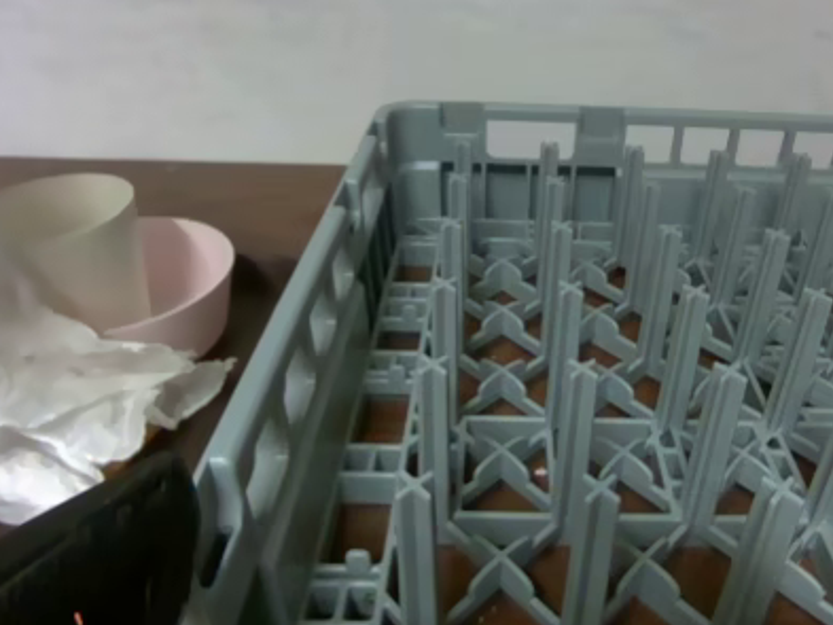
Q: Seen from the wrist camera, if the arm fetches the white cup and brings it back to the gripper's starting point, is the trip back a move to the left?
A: no
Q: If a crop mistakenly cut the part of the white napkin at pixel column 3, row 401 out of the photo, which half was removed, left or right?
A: left
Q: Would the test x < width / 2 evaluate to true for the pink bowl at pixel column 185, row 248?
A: yes
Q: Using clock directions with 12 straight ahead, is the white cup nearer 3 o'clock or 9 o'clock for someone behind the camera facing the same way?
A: 9 o'clock
